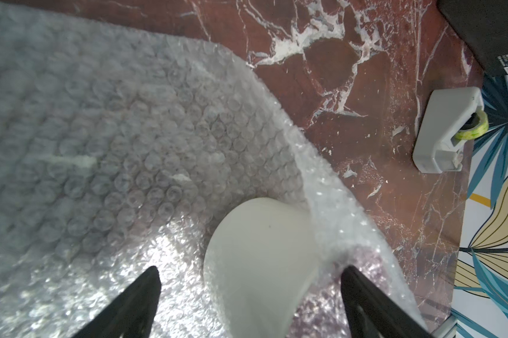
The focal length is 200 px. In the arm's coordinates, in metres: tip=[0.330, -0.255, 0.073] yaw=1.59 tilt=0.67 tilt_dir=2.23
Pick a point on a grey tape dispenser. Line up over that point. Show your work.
Grey tape dispenser: at (445, 129)
Where the gripper would land: (249, 272)
Error right in the picture ~ 0.331 m
Error up in the picture ~ 0.075 m
Picture right, in the arm's axes = (cos(yaw), sin(yaw)) = (cos(1.59), sin(1.59)) = (-0.019, 1.000)
Picture up, in the arm's axes = (-sin(yaw), cos(yaw)) = (-1.000, -0.019)
Move = error right * picture right + error up * picture up = 0.331 * (-0.019, 1.000) + 0.075 * (-1.000, -0.019) = (-0.081, 0.330) m
Target = tip + move = (0.330, -0.255) + (-0.081, 0.330) = (0.249, 0.075) m
Distance to move = sqrt((-0.081)**2 + 0.330**2) = 0.340 m
Lined up before the move (within 0.02 m)? 0.340 >= 0.02, so no
